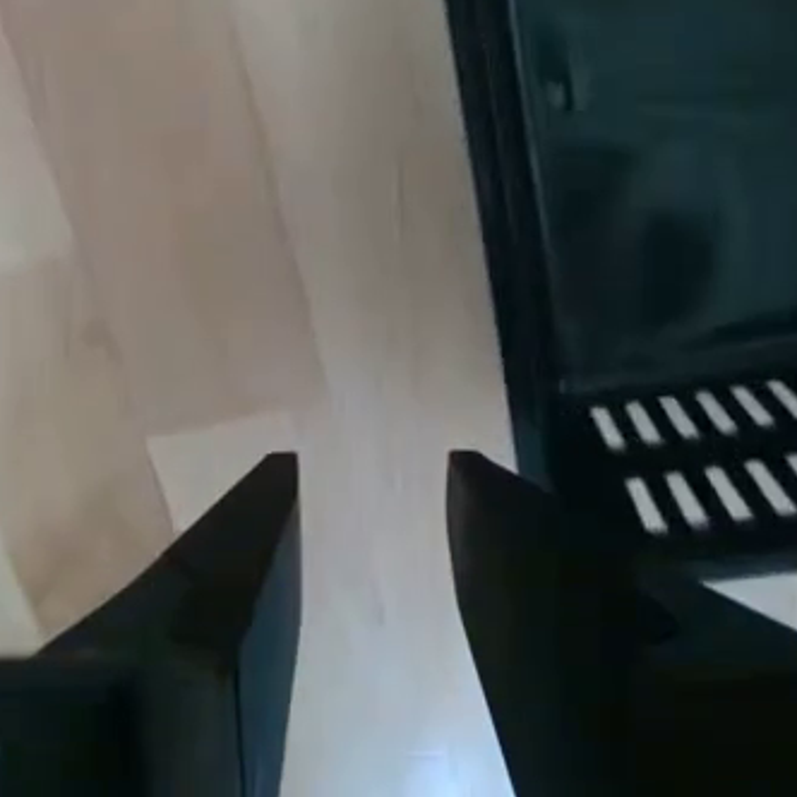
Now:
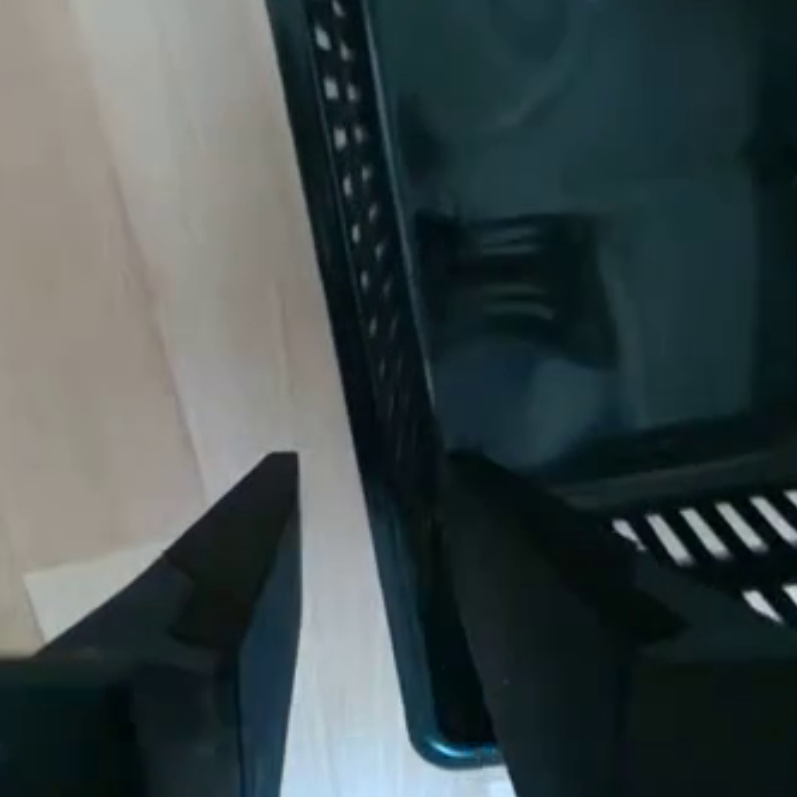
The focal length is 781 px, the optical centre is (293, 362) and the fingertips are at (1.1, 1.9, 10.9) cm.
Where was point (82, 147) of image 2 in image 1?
[207, 18]
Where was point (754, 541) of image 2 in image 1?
out of view
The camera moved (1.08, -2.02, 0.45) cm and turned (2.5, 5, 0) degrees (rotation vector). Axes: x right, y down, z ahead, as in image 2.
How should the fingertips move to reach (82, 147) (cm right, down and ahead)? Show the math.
In image 1: (207, 18)
Lens distortion: small
With the camera's turn undone = (207, 18) rotated by (-2.5, -5, 0) degrees = (139, 54)
Disparity in y = 54 - 147 = -93 px
Pixels from centre = 54 - 362 = -308 px
Depth = (focal length · move down - pixels from centre · move ahead) / disparity = (781 · (-2.02) - (-308) · 0.45) / (-93) = (-1577.62 - (-138.6)) / (-93) = -1439.02 / (-93) = 15.5 cm
Right of the camera = (x - centre x) · depth / focal length = (82 - 293) · 15.5 / 781 = -4.2 cm
Down from the camera = (y - centre y) · depth / focal length = (147 - 362) · 15.5 / 781 = -4.3 cm
Offset = (right, down, depth) - fingertips = (-4.2, -4.3, 15.5) - (1.1, 1.9, 10.9) = (-5.3, -6.2, 4.6) cm
If I closed now, would that point be between the fingertips? no
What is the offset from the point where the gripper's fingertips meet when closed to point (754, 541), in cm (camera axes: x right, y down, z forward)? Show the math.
In image 1: out of view, so can't triangulate
Estimated depth ≈ 16.3 cm
Right of the camera ≈ 9.8 cm
Down from the camera ≈ 3.8 cm
Offset = (right, down, depth) - fingertips = (9.8, 3.8, 16.3) - (1.1, 1.9, 10.9) = (8.7, 1.9, 5.4) cm
If I closed now, would that point be between the fingertips? no
